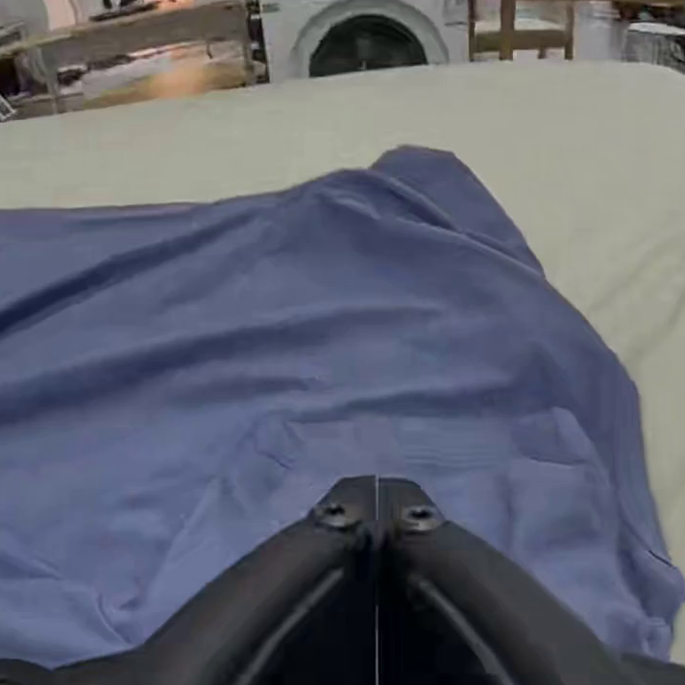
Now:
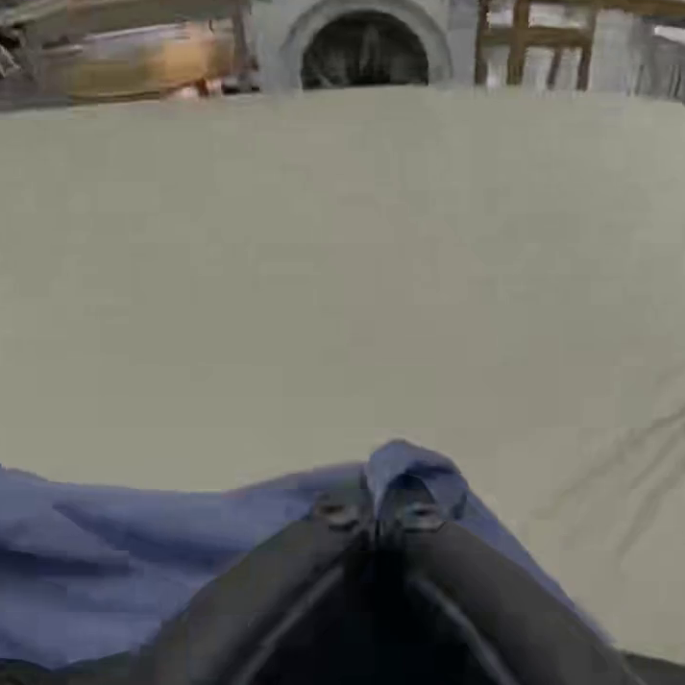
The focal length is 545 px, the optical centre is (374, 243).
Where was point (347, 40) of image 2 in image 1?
[344, 51]
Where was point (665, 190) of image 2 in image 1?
[654, 116]
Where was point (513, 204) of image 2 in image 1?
[526, 128]
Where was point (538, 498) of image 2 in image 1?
[597, 282]
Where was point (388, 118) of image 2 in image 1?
[404, 87]
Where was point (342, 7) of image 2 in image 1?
[345, 12]
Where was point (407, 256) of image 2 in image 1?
hidden
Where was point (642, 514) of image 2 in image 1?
[684, 288]
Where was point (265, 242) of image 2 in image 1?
[320, 164]
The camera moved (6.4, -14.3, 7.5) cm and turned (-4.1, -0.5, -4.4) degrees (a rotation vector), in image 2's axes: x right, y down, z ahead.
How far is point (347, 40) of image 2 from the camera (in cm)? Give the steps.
Same point in image 1: (344, 51)
Lens distortion: too large to triangulate
Depth by eye ≈ 139.1 cm
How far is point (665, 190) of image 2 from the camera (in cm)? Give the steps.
Same point in image 1: (654, 116)
Lens distortion: too large to triangulate
Depth by eye ≈ 65.6 cm
